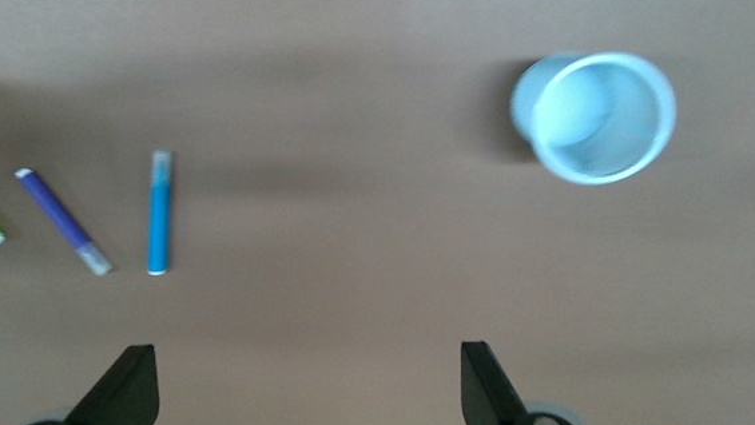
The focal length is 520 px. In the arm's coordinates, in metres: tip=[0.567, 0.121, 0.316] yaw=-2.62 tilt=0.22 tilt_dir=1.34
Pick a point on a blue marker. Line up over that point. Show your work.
Blue marker: at (161, 162)
Where the gripper would land: (381, 134)
Error right in the picture ~ -0.213 m
Error up in the picture ~ -0.032 m
Picture right, in the arm's axes = (cos(yaw), sin(yaw)) = (cos(-2.62), sin(-2.62)) = (-0.867, -0.498)
Picture up, in the arm's axes = (-sin(yaw), cos(yaw)) = (0.498, -0.867)
Move = error right * picture right + error up * picture up = -0.213 * (-0.867, -0.498) + (-0.032) * (0.498, -0.867) = (0.169, 0.134) m
Target = tip + move = (0.567, 0.121) + (0.169, 0.134) = (0.736, 0.255) m
Distance to move = sqrt(0.169**2 + 0.134**2) = 0.216 m
Lined up before moving (within 0.02 m)? 0.216 >= 0.02, so no
